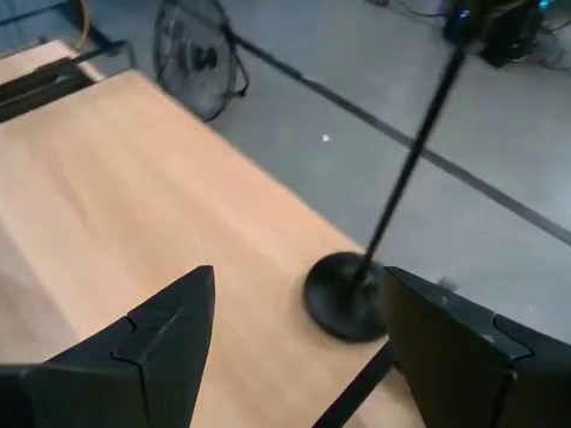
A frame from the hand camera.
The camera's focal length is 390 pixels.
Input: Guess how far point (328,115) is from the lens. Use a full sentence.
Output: In this image, the depth of point (328,115) is roughly 202.9 centimeters.
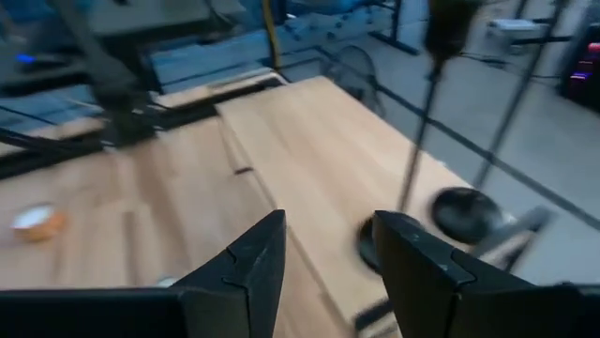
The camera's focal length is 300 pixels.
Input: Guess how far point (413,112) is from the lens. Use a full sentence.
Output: In this image, the depth of point (413,112) is roughly 228.1 centimeters.
